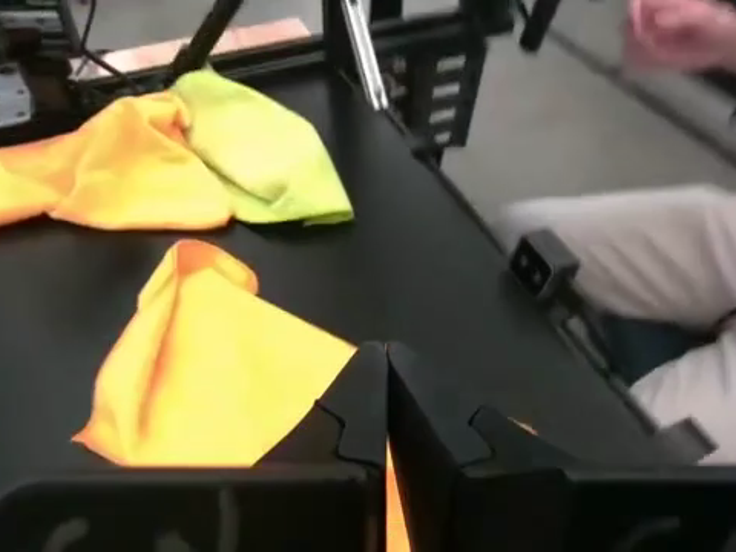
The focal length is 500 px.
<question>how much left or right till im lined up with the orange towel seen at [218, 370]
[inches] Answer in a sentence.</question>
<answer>Laterally, the orange towel seen at [218, 370] lies away from the gripper tips by 3.9 inches left.</answer>
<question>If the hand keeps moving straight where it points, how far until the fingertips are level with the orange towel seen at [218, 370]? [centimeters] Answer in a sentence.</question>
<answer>The gripper's remaining advance to be level with the orange towel seen at [218, 370] is 22.1 centimeters.</answer>
